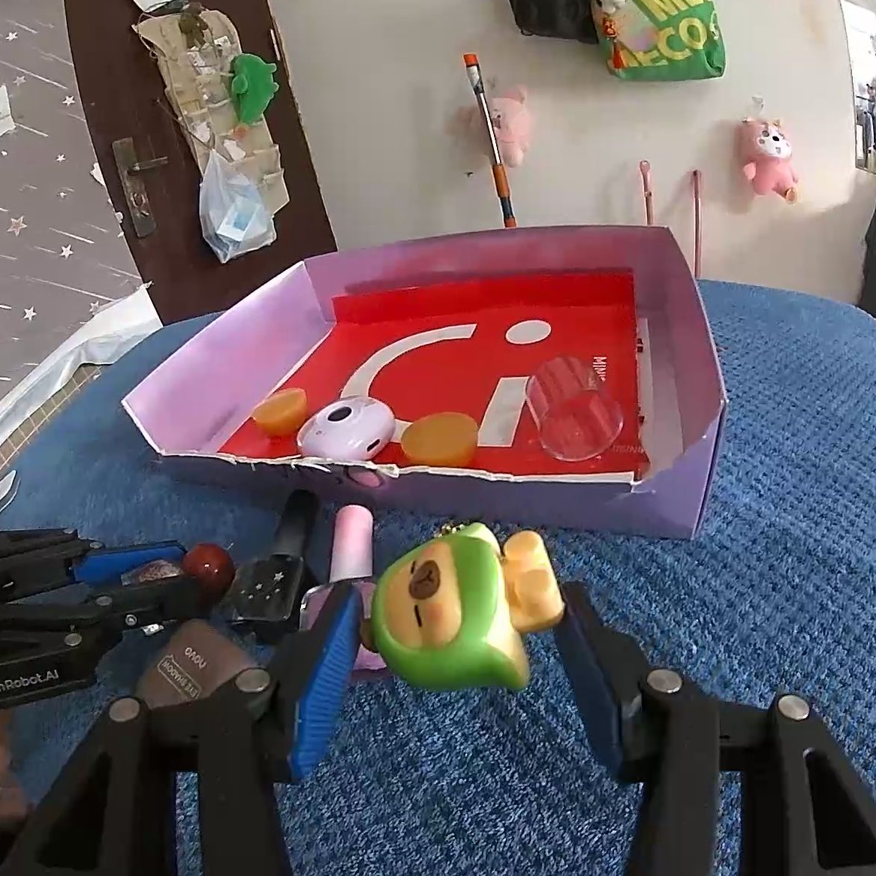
The estimated width of the green toy at pixel [453, 606] is 4.5 centimetres.
The camera's distance to the green toy at pixel [453, 606] comes out to 9.6 centimetres.
